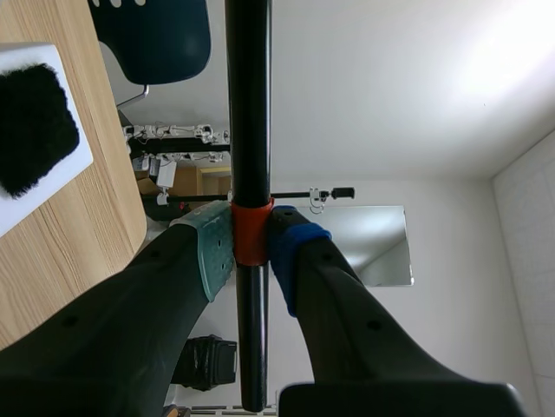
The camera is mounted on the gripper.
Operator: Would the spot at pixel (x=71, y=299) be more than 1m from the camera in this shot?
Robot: No.
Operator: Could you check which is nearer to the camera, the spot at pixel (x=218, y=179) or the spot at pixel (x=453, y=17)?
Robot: The spot at pixel (x=453, y=17).
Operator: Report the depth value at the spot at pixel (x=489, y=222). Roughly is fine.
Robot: About 3.0m.
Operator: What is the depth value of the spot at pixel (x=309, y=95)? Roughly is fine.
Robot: About 2.2m.
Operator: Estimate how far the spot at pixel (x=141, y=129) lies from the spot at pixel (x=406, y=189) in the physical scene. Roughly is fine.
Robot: About 2.3m.
